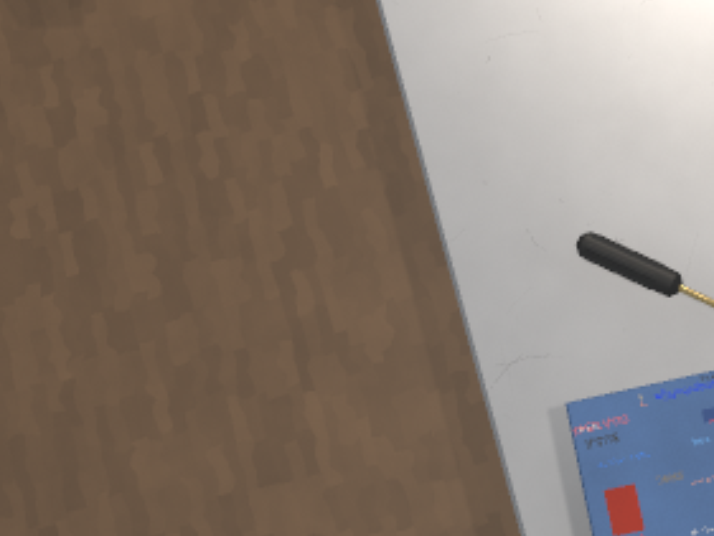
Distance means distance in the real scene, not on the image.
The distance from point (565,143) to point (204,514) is 0.725m.
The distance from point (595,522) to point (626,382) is 0.138m.
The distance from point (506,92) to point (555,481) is 0.170m.
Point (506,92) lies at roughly 0.941m from the camera.
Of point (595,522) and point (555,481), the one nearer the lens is point (595,522).
